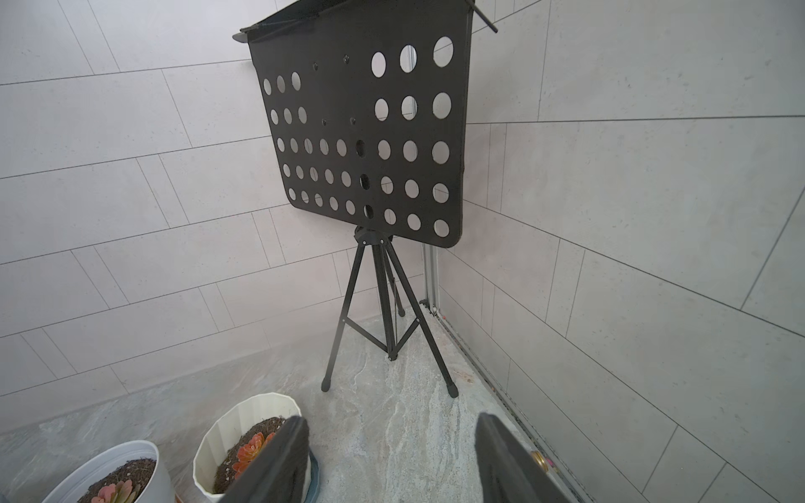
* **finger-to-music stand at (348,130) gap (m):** 0.389
